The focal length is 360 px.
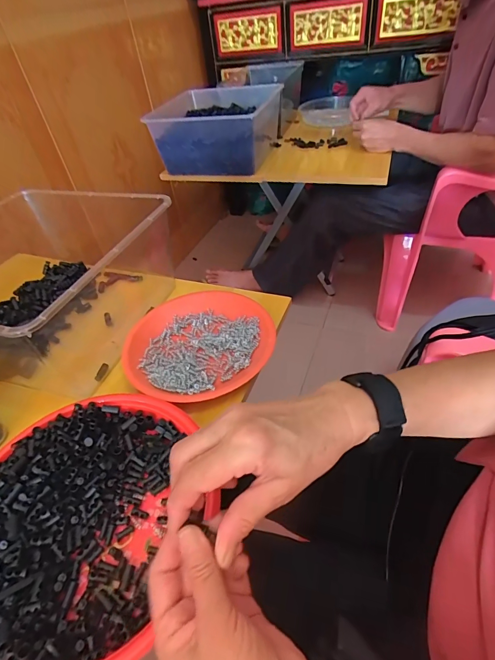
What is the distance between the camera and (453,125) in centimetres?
84.8

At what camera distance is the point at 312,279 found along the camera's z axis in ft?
4.17

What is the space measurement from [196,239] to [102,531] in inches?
63.84

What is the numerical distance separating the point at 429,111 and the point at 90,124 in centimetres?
98.6

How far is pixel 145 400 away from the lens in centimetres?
40.1

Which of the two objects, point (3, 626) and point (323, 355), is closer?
point (3, 626)

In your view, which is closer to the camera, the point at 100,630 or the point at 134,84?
the point at 100,630

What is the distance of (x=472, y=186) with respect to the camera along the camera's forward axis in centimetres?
82.5

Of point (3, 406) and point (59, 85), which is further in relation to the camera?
point (59, 85)

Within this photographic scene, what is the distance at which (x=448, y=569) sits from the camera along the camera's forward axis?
28.6cm

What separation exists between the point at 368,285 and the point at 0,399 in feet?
4.00

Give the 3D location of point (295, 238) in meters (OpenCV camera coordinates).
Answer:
(0.147, -0.280, 1.094)

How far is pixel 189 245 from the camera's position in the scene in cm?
179.2

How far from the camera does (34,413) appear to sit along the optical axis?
441mm

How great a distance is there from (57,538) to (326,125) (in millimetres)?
1203

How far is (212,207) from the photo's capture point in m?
1.71

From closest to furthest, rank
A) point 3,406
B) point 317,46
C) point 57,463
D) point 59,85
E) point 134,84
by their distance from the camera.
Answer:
point 57,463 < point 3,406 < point 59,85 < point 134,84 < point 317,46

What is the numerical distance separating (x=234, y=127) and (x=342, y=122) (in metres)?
0.48

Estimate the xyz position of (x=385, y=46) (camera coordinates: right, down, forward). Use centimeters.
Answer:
(49.2, -101.1, 127.6)

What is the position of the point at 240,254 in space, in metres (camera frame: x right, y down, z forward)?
(-0.040, -0.431, 2.049)

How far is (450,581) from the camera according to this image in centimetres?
28.2

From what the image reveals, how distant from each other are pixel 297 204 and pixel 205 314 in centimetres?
74.2

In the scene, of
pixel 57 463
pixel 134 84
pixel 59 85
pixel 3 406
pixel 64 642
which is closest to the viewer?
pixel 64 642
